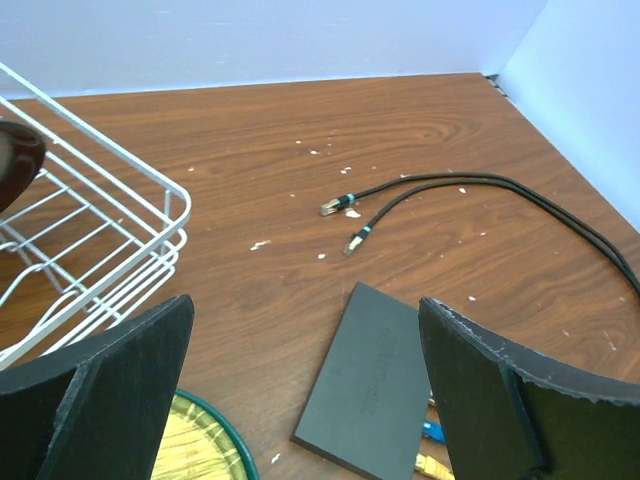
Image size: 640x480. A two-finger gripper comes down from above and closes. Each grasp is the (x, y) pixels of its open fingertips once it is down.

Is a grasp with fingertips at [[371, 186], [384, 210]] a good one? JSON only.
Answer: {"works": false, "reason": "off_balance"}

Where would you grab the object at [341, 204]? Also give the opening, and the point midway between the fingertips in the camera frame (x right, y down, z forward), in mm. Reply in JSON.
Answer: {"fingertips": [[343, 193], [357, 211]], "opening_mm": 31, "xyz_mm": [30, -51, 486]}

